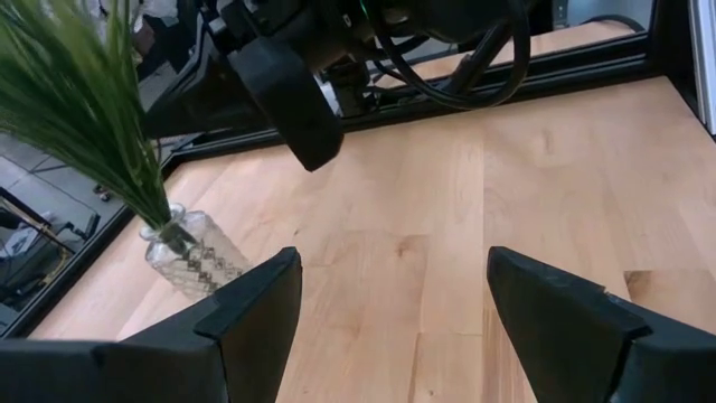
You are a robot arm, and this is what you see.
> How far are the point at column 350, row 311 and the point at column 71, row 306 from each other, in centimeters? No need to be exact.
I get 40cm.
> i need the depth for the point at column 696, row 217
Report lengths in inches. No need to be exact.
About 10in from the camera.
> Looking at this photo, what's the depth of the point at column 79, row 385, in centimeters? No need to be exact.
The depth is 4cm.
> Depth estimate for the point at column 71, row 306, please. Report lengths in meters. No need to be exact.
Approximately 0.46m.
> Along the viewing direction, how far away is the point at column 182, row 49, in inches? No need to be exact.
That's 154in.
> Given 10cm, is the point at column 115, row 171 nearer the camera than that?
no
